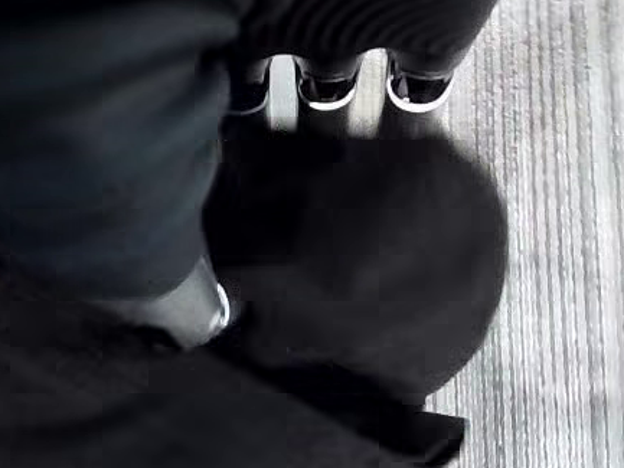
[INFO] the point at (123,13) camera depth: 0.046 m
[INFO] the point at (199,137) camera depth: 0.065 m
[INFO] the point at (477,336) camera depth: 0.136 m
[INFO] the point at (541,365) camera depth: 0.325 m
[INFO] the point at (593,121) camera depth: 0.349 m
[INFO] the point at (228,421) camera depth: 0.097 m
